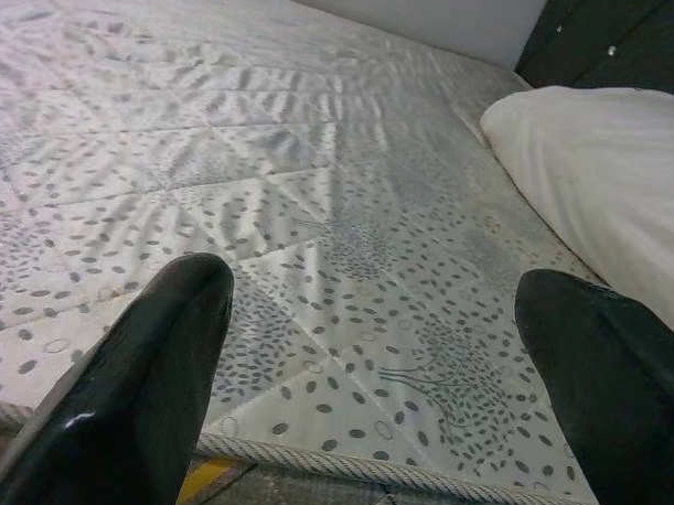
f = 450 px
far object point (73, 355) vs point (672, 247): Point (672, 247).
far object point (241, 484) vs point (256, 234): Point (256, 234).
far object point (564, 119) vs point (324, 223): Point (564, 119).
